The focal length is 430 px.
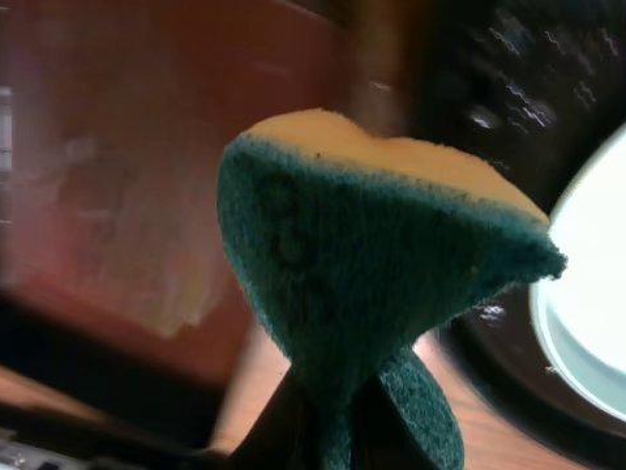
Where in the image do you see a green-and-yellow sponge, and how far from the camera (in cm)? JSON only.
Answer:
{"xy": [360, 248], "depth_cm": 7.5}

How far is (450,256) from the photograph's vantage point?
7.6 cm

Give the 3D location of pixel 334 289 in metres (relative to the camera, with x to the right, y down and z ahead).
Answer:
(0.004, 0.010, 0.076)

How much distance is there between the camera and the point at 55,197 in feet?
0.789

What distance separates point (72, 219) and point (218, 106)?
120 millimetres

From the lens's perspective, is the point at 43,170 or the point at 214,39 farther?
the point at 43,170

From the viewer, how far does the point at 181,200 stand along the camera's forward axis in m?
0.219

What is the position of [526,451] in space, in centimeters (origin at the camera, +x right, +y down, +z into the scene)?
(13.1, 13.3, 25.3)

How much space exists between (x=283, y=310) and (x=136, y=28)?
0.522 ft

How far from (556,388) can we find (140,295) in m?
0.242

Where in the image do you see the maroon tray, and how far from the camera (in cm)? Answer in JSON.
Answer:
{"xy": [132, 157], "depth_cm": 21.4}

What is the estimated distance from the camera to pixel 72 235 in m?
0.251

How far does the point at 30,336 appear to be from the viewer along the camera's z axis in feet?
0.954

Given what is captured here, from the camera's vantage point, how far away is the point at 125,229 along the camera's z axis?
0.239 metres

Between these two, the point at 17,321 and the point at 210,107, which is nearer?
the point at 210,107

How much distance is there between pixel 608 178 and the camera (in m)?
0.160

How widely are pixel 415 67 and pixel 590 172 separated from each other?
80 millimetres

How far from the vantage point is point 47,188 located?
23.9 centimetres

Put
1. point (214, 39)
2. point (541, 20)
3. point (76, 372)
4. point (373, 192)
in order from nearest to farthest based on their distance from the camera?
point (373, 192)
point (541, 20)
point (214, 39)
point (76, 372)
